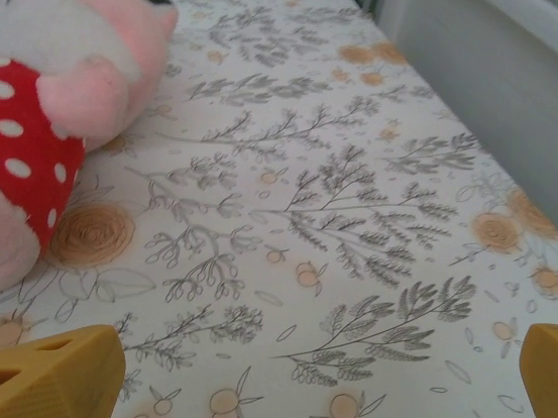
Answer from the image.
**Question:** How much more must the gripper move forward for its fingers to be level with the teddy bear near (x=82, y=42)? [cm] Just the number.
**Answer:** 11.7

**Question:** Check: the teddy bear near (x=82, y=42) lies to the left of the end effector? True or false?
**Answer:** true

